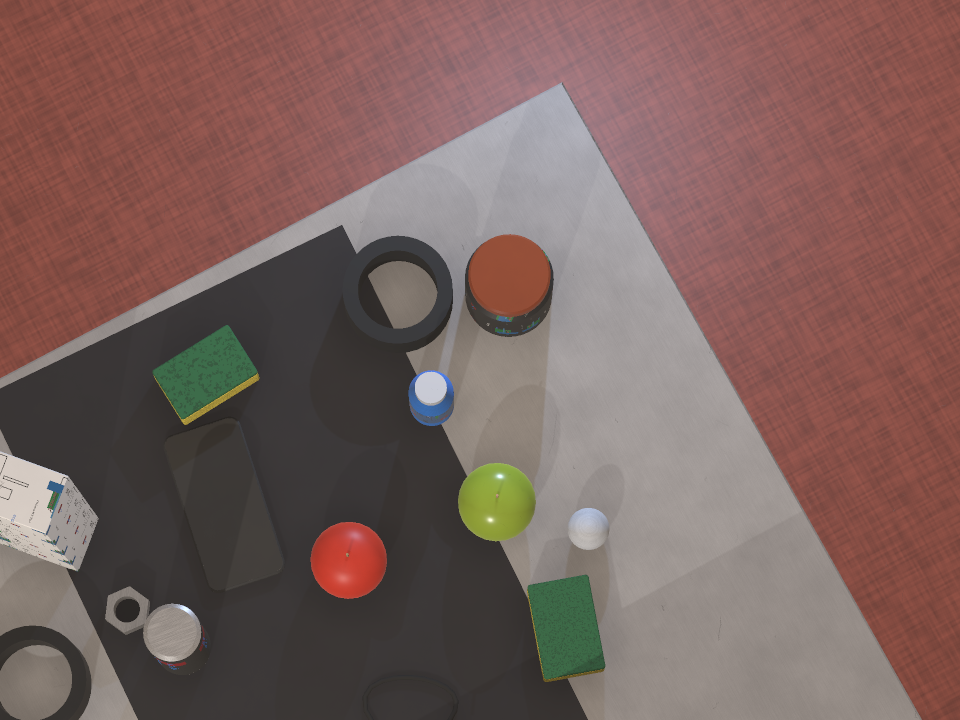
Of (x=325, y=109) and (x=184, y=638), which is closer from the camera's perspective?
(x=184, y=638)

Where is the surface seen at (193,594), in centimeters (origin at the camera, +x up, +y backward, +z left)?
(-22.3, -349.3, 27.2)

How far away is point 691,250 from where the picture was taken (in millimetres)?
4362

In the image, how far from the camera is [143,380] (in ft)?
11.583

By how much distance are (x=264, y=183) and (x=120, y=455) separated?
0.915m

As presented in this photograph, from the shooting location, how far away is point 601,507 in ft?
11.511

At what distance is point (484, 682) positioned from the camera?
3.478m

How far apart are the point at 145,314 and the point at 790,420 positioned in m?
1.048

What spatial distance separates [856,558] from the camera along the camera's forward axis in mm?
4295

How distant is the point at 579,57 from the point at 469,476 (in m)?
1.059

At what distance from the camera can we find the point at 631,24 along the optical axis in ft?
14.477

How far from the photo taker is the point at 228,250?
436.1cm

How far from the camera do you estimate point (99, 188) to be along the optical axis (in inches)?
172.25

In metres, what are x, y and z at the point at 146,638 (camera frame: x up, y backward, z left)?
(-0.254, -3.352, 0.304)

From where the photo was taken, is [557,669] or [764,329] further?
[764,329]

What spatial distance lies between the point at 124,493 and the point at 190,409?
0.106 m
